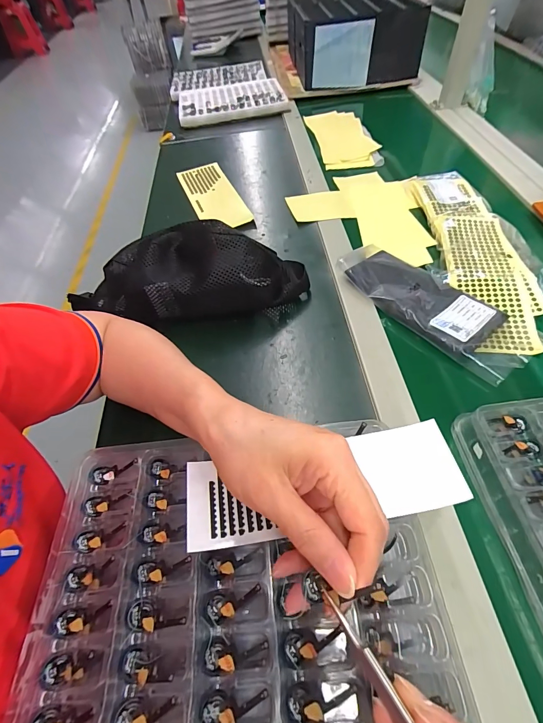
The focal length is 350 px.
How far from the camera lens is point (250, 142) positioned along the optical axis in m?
0.771

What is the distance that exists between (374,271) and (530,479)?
295 millimetres

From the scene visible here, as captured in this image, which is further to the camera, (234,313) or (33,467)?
(234,313)

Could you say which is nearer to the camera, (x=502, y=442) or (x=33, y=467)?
(x=33, y=467)

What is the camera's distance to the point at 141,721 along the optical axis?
197 mm

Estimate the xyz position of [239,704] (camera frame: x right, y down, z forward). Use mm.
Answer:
(-18, 193, 195)

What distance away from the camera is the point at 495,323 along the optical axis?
1.365 ft

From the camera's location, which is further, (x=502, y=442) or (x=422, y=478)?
(x=502, y=442)

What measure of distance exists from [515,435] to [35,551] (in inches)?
16.25

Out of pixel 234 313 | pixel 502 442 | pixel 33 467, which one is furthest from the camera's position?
pixel 234 313

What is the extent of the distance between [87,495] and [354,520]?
216 millimetres

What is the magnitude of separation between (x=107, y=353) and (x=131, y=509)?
0.148 metres

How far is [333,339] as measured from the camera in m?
0.426

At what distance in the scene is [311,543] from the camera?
17.6cm

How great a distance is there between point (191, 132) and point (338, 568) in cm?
96.0

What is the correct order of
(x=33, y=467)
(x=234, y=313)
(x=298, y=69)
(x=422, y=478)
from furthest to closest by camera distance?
(x=298, y=69), (x=234, y=313), (x=33, y=467), (x=422, y=478)

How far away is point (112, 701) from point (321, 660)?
5.07 inches

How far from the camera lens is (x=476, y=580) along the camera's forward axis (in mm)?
265

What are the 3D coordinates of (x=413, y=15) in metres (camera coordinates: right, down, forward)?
(0.310, -0.757, 0.757)

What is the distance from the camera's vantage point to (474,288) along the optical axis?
448 mm

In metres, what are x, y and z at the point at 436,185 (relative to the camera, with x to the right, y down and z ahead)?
(0.278, -0.297, 0.584)

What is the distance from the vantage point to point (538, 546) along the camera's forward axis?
0.879 ft

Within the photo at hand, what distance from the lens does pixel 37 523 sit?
0.271m
